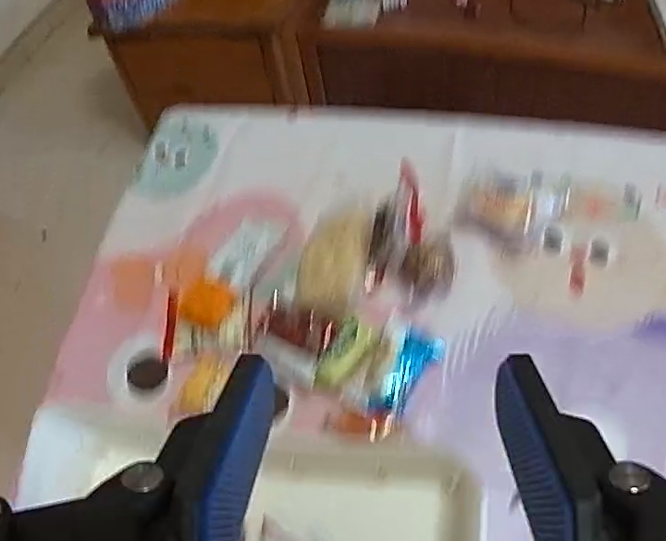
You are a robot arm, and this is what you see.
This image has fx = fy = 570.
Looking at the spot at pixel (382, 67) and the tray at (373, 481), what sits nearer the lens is the tray at (373, 481).
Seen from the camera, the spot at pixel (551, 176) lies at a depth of 523 mm.
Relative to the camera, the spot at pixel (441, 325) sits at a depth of 460 mm.
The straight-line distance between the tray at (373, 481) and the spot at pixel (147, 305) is 264 mm.
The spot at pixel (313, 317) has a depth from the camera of 452 mm.
